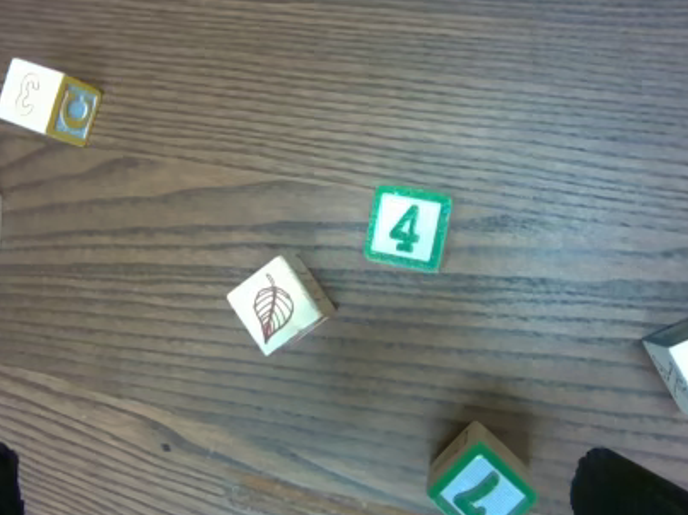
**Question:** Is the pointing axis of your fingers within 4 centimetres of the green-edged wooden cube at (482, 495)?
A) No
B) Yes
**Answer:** A

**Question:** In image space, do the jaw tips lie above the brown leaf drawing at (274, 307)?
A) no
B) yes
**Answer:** A

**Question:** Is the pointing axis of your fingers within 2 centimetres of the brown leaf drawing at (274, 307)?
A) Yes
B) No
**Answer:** B

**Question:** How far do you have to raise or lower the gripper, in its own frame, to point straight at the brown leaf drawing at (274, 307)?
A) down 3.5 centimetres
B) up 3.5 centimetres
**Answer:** A

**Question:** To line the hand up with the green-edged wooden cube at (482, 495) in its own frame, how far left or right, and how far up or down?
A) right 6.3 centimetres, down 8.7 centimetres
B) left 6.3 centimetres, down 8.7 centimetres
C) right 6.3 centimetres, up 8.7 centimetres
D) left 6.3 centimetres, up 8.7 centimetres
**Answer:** A

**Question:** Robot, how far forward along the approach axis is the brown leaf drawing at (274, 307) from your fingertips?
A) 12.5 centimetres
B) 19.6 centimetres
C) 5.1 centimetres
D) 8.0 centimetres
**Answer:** A

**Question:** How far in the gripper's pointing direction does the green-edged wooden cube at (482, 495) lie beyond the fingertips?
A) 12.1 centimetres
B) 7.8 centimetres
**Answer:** B

